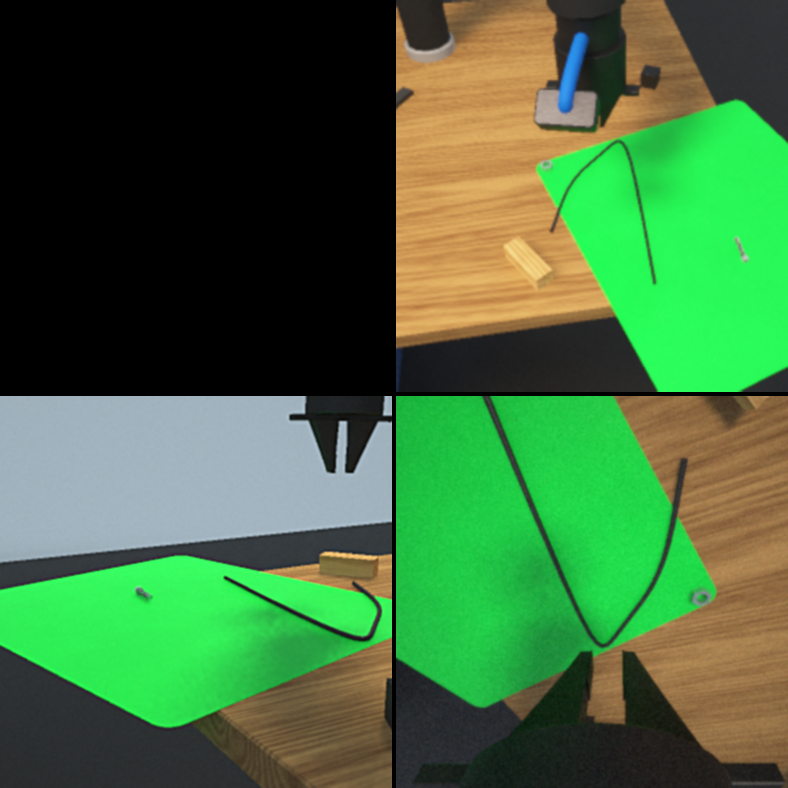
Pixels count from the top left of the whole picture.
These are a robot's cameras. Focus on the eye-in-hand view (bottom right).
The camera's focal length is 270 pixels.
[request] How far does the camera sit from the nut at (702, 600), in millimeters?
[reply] 251 millimeters
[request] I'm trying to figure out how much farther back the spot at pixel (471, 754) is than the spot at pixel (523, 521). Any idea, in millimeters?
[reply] 2100 millimeters
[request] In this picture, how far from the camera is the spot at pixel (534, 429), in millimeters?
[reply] 200 millimeters
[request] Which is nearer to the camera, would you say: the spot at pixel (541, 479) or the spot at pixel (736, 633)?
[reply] the spot at pixel (541, 479)
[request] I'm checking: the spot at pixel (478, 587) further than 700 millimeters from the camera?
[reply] no
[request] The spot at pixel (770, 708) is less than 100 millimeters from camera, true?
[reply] no
